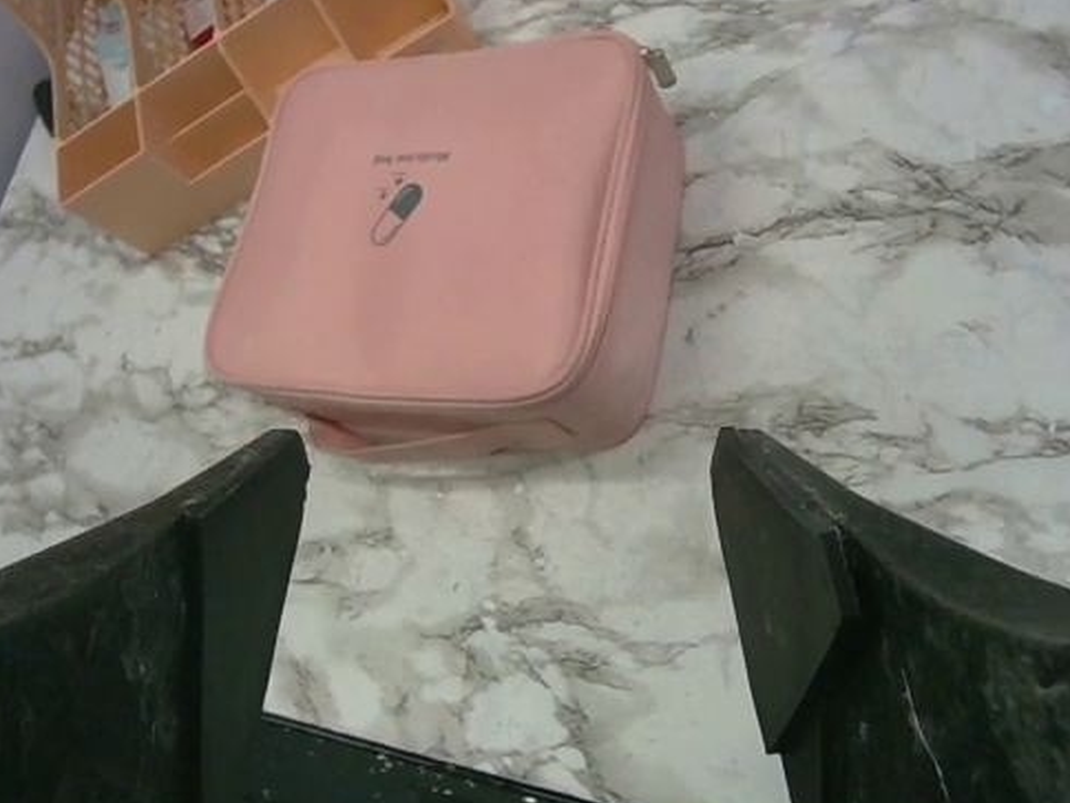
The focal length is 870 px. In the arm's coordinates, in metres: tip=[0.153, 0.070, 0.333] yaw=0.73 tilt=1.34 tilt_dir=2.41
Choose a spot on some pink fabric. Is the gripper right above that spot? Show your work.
Pink fabric: pixel (447, 220)
Going straight down, the gripper lands at: (797, 629)
Gap right in the picture ~ -0.141 m
Gap up in the picture ~ 0.205 m
Picture right, in the arm's axes = (cos(yaw), sin(yaw)) = (cos(0.73), sin(0.73)) = (0.745, 0.667)
Picture up, in the arm's axes = (-sin(yaw), cos(yaw)) = (-0.667, 0.745)
Move = gap right * picture right + gap up * picture up = -0.141 * (0.745, 0.667) + 0.205 * (-0.667, 0.745) = (-0.242, 0.059) m
New position = tip + move = (0.153, 0.070) + (-0.242, 0.059) = (-0.089, 0.129) m
Length of the move = sqrt((-0.242)**2 + 0.059**2) = 0.249 m
Lined up (within 0.02 m)? 0.249 >= 0.02, so no
